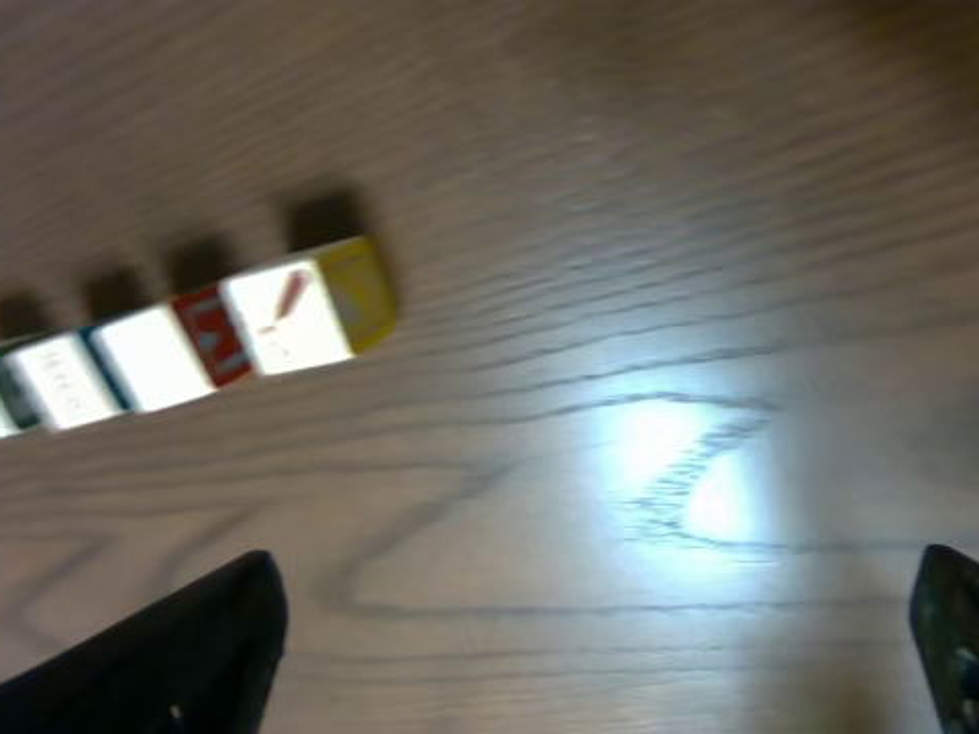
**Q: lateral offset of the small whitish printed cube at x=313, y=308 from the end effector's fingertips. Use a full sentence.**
Centering the tool tip on the small whitish printed cube at x=313, y=308 calls for a sideways translation of 7.4 cm to the left.

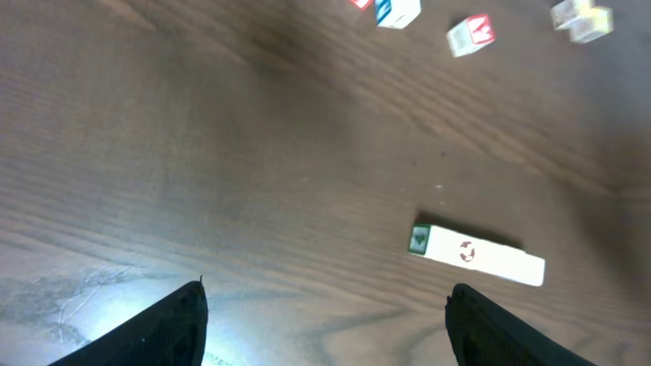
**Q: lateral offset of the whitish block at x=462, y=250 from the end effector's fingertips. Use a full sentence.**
Centering the tool tip on the whitish block at x=462, y=250 calls for a sideways translation of 12.7 cm to the right.

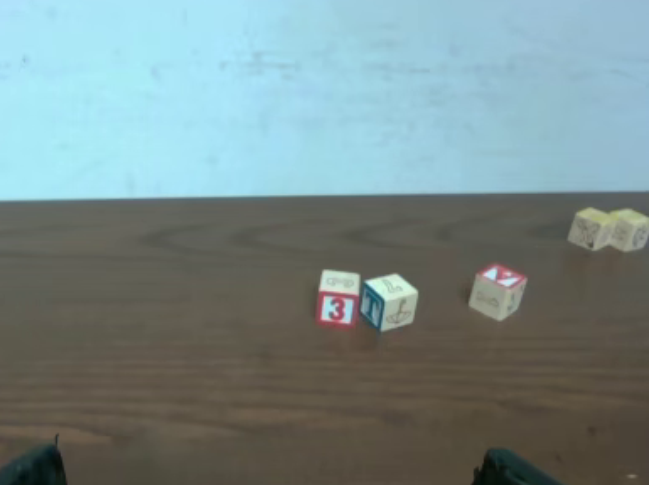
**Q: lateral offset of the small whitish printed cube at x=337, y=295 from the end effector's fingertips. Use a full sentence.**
Centering the tool tip on the small whitish printed cube at x=337, y=295 calls for a sideways translation of 4.8 cm to the right.

